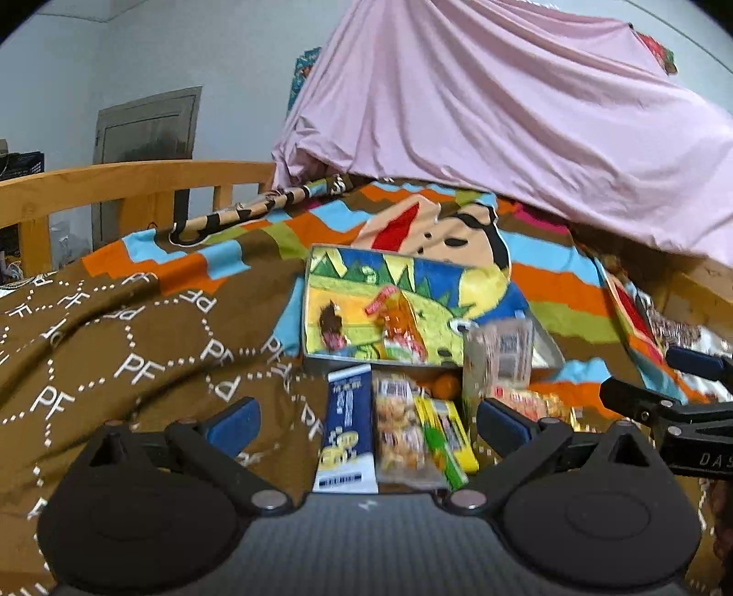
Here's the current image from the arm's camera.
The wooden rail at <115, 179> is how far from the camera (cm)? 36.4 centimetres or so.
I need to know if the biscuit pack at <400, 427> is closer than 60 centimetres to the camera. yes
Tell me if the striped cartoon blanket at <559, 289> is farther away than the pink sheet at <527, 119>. no
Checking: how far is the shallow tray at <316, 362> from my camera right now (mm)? 343 millimetres from the camera.
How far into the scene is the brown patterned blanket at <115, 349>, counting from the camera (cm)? It's 21.0 centimetres away.
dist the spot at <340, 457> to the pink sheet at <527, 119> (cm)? Somewhere around 86.4 centimetres.
